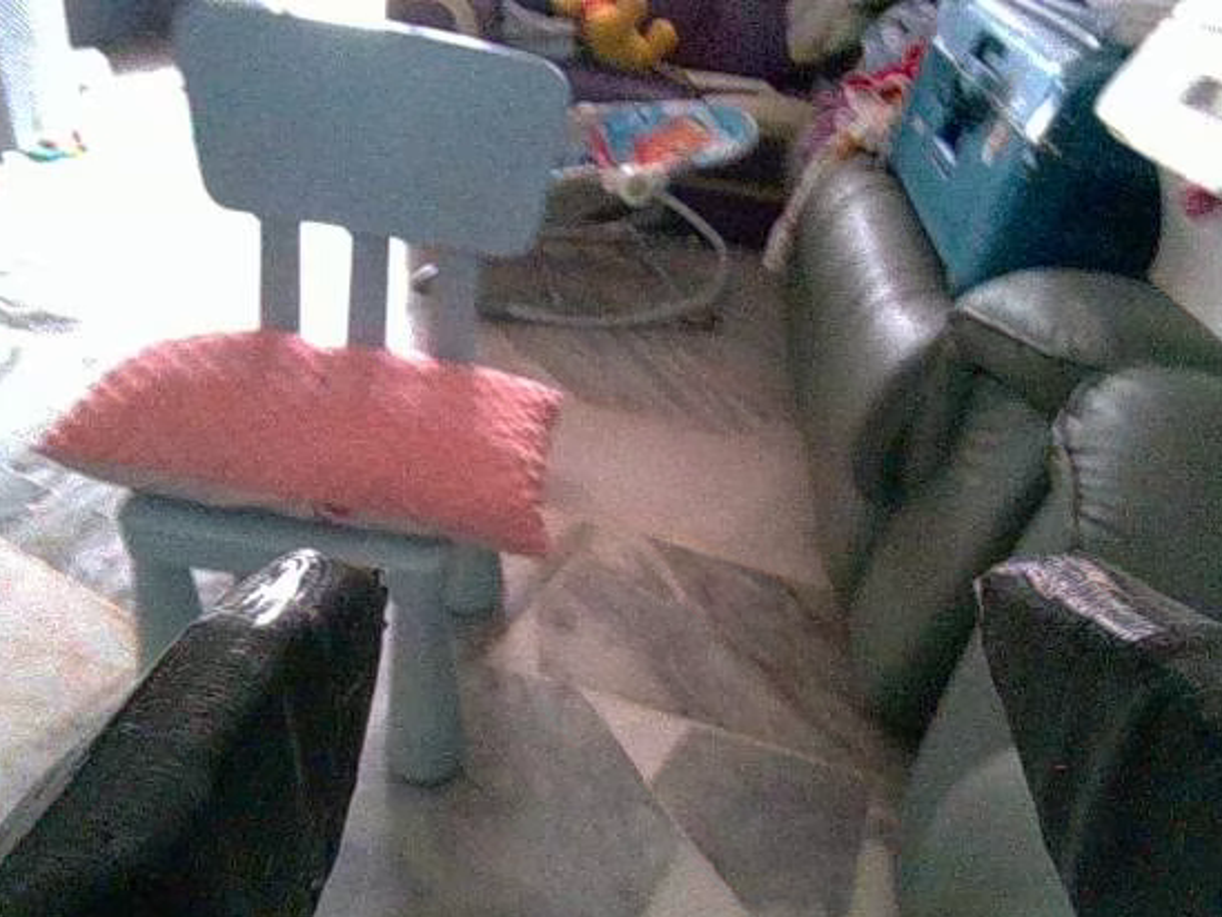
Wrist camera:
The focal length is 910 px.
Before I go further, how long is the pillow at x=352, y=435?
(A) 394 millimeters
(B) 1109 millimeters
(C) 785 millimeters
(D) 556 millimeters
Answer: A
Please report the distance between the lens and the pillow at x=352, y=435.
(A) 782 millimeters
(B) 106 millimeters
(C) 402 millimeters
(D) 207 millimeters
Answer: A
